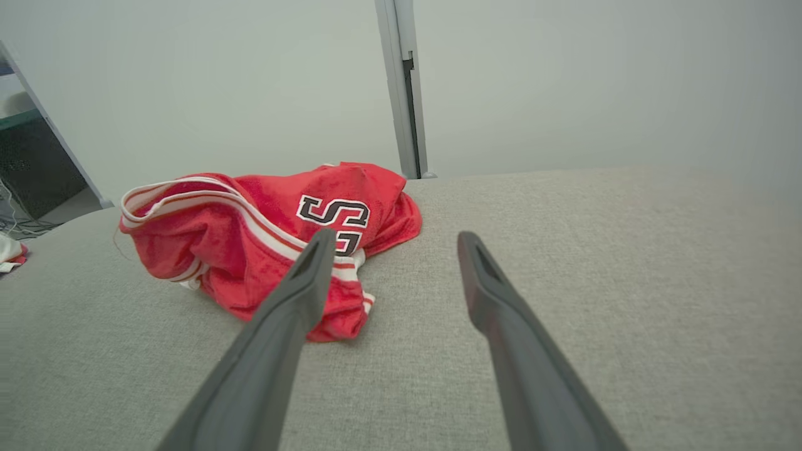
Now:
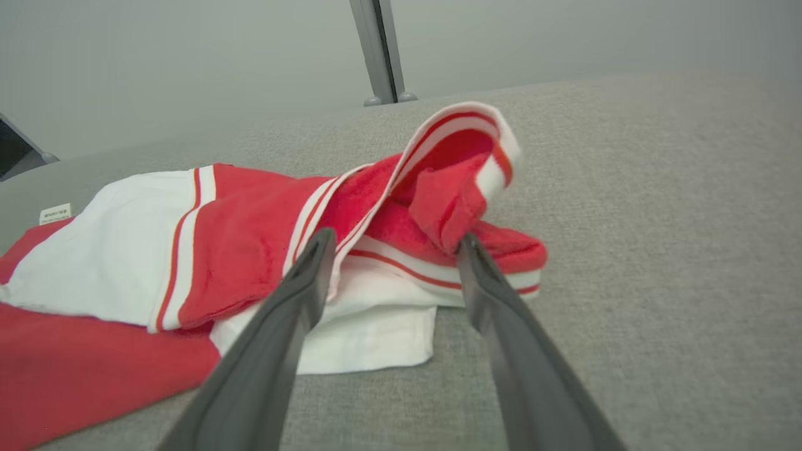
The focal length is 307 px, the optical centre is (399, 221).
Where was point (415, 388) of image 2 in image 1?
[458, 352]
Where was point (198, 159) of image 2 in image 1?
hidden
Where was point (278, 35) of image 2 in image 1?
[331, 122]
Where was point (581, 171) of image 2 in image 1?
[568, 228]
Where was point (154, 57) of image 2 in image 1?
[225, 130]
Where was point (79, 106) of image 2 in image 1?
[148, 162]
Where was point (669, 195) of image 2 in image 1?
[630, 246]
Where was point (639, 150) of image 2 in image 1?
[610, 217]
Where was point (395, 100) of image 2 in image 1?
[418, 177]
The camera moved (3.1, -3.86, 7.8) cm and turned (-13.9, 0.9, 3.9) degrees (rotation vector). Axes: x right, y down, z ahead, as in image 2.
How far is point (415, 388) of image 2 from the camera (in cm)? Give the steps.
In image 1: (458, 352)
Lens distortion: small
Without the rotation = (458, 352) rotated by (13.9, -0.9, -3.9) degrees = (455, 267)
Disparity in y = 267 - 388 = -121 px
Pixels from centre = 267 - 221 = 46 px
Depth = (focal length · move down - pixels from centre · move ahead) / disparity = (307 · (-3.86) - 46 · 7.8) / (-121) = (-1185.02 - 358.8) / (-121) = -1543.82 / (-121) = 12.8 cm
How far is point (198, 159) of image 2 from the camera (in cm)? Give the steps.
In image 1: hidden, so can't triangulate
Estimated depth ≈ 31.0 cm
